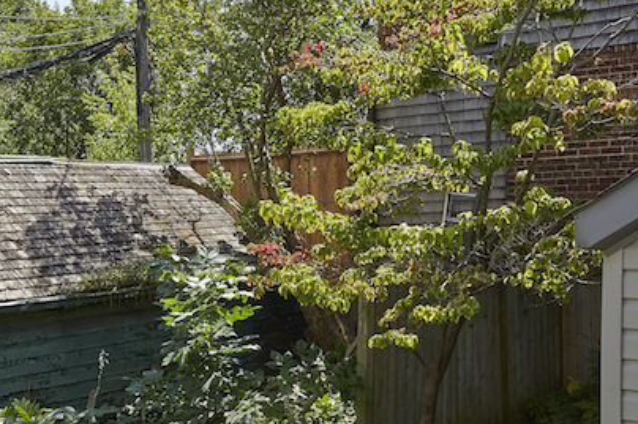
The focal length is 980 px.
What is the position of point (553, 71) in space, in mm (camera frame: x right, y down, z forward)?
(1626, -992, 7275)

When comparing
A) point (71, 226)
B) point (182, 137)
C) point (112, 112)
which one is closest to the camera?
point (71, 226)

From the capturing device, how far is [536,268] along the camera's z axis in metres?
7.18

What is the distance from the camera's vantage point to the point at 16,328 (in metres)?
9.39

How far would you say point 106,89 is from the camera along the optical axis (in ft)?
99.9

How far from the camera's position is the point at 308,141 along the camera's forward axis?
34.3 ft

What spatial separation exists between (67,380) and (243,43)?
14.8 feet

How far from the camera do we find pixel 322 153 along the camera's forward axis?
1172cm

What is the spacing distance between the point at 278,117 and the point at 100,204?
4.26 meters

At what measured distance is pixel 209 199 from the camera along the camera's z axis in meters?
12.2

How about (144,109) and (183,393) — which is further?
(144,109)

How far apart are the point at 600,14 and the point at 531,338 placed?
4.33m

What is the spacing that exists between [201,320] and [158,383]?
56 centimetres

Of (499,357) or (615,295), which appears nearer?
(615,295)

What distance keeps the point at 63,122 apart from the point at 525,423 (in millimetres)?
32239

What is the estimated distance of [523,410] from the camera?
9.40 meters

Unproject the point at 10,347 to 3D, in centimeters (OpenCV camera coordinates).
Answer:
(-303, 134, 932)

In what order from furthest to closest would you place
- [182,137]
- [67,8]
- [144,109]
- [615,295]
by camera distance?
1. [67,8]
2. [144,109]
3. [182,137]
4. [615,295]

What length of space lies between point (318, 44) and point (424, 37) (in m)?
3.15

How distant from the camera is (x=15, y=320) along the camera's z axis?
9.37 m

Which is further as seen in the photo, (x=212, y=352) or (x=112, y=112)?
(x=112, y=112)

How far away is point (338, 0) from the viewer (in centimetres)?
1176

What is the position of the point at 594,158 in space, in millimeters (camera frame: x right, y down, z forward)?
(3089, -608, 11789)
